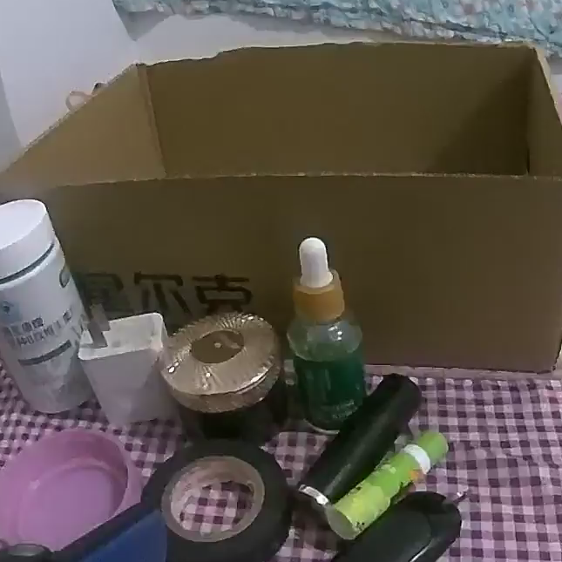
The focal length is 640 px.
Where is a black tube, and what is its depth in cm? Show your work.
Position in the image: (362, 450)
Edges: (342, 425), (380, 460)
Span in the image = √((380 − 342)² + (460 − 425)²) = 52 px
Actual span ≈ 2.5 cm
Distance from the camera = focal length × actual span / span in the image = 640 × 2.5 / 52 = 30.8 cm
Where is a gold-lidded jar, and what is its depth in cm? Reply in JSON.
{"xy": [223, 374], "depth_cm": 29.3}
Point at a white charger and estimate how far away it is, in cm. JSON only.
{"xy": [124, 367], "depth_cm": 30.7}
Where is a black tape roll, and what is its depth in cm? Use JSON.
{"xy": [218, 511], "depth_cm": 29.1}
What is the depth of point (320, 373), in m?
0.293
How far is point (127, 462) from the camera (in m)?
0.283
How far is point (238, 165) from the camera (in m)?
0.512
